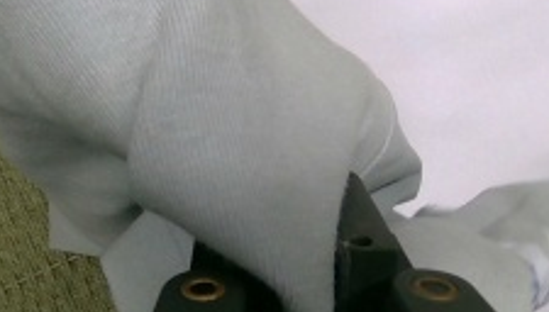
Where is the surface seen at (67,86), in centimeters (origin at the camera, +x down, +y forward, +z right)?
(-1.1, 7.9, -3.2)

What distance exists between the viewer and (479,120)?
428 mm

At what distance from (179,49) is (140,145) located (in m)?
0.015

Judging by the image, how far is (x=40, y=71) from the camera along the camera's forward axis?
0.262 feet

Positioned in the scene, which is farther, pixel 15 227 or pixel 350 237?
pixel 15 227

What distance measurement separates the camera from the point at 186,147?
0.249ft

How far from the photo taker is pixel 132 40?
0.075 meters

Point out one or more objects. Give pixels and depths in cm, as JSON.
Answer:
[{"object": "garment", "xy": [206, 127], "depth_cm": 7.6}]

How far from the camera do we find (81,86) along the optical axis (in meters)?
0.078

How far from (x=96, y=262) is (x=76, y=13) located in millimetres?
326

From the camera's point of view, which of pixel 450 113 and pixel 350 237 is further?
pixel 450 113

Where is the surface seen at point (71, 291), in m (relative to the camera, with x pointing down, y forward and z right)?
(0.097, 0.365, -0.145)

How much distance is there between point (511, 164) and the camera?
42.8cm

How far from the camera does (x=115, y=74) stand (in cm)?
7.6

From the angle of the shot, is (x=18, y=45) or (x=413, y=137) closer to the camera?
(x=18, y=45)

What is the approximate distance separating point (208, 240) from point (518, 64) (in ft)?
1.371

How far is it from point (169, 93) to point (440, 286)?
0.154 ft

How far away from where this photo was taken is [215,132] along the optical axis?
0.251 feet
